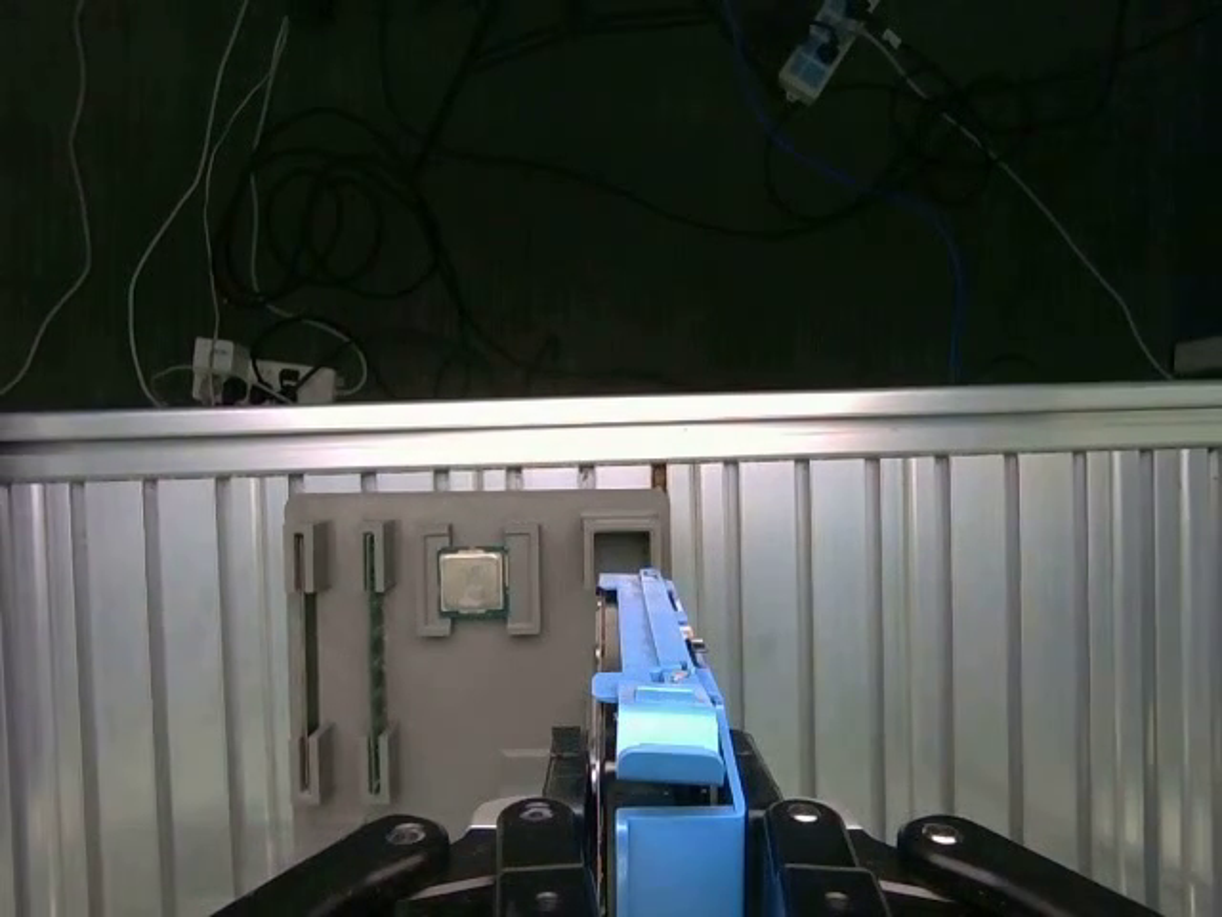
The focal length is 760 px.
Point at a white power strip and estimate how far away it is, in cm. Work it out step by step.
Position in the image: (231, 363)
Endpoints: (194, 370), (339, 381)
Apparent span = √((339 - 194)² + (381 - 370)²) = 145 px
Physical span ≈ 22.1 cm
Depth = focal length · physical span / apparent span = 760 · 22.1 / 145 = 115.8 cm
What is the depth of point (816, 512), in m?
0.422
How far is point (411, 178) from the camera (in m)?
1.230
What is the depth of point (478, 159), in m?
1.231
